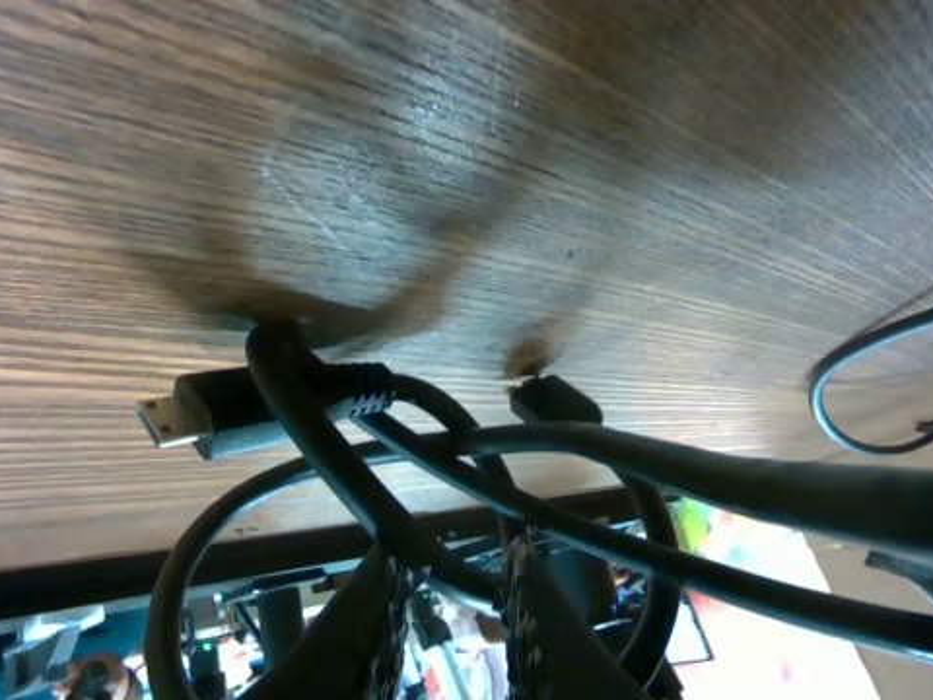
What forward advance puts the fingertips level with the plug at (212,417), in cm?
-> 1.5 centimetres
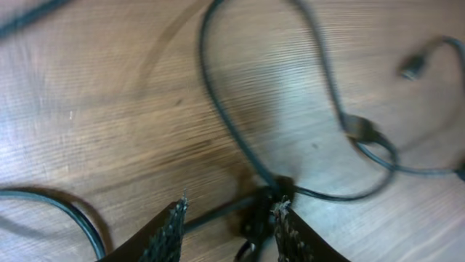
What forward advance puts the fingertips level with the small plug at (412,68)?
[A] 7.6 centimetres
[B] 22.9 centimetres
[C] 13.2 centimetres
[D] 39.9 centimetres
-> B
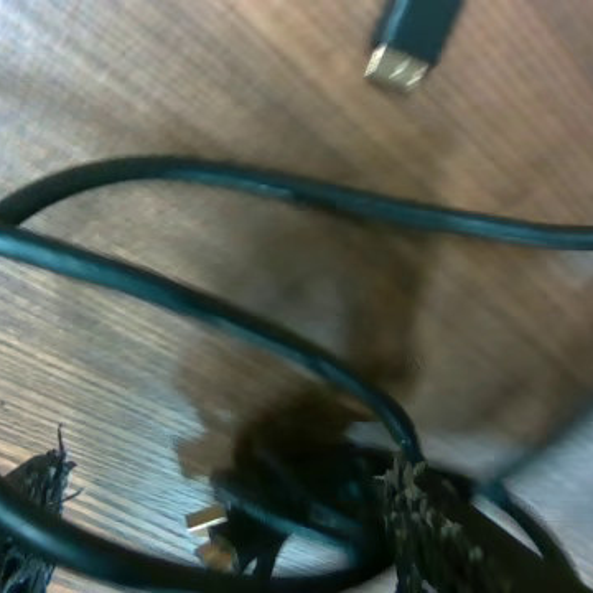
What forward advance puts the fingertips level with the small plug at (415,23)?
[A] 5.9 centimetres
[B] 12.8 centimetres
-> A
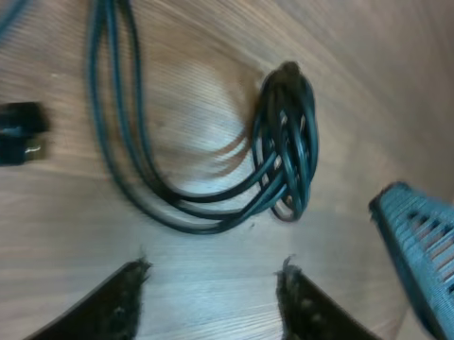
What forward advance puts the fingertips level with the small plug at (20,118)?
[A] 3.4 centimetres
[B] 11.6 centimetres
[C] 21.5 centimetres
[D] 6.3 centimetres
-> D
